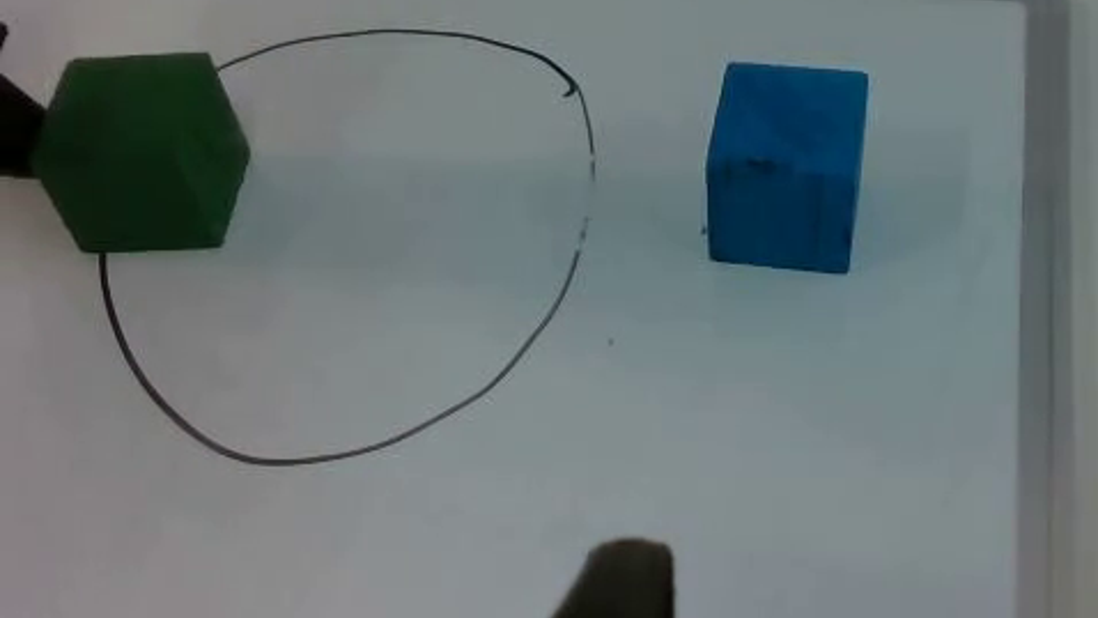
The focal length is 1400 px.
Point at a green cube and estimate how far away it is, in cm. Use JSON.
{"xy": [141, 161], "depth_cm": 45.5}
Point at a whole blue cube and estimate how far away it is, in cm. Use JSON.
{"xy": [784, 168], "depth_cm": 44.1}
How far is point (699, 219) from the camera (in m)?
0.496
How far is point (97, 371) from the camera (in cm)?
46.3
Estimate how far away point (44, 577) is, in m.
0.414
